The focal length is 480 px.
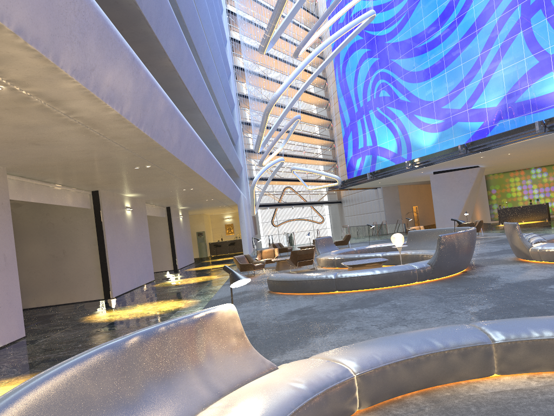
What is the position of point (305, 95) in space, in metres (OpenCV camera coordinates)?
(3.40, -15.10, 56.29)

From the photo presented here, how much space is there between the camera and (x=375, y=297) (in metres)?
9.24

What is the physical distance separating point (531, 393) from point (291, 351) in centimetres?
286

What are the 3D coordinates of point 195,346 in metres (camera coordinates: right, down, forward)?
(-0.60, 0.90, 3.52)

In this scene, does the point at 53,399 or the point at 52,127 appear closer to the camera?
the point at 53,399

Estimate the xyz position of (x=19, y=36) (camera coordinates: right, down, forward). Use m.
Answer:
(-2.21, -1.61, 4.12)

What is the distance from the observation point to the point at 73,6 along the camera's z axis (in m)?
4.79

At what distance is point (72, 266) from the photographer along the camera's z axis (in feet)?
49.5

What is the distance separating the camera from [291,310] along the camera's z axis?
900 centimetres

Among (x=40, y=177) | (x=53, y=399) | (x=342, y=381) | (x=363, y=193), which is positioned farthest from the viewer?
(x=363, y=193)

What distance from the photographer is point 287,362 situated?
18.2 feet

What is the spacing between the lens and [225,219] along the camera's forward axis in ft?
140

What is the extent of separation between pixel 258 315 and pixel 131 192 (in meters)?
9.73

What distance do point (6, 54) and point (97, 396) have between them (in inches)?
136

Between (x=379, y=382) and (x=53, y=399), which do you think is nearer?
(x=53, y=399)

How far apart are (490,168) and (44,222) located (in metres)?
29.6

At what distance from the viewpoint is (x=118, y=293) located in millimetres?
15608

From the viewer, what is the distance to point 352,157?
39.9 metres

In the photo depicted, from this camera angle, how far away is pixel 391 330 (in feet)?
21.2

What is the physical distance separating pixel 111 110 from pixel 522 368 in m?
5.81

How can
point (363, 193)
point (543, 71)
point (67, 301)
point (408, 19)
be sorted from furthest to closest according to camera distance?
point (363, 193)
point (408, 19)
point (543, 71)
point (67, 301)

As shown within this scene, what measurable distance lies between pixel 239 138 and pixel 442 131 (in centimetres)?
1687

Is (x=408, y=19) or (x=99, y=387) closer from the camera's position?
(x=99, y=387)
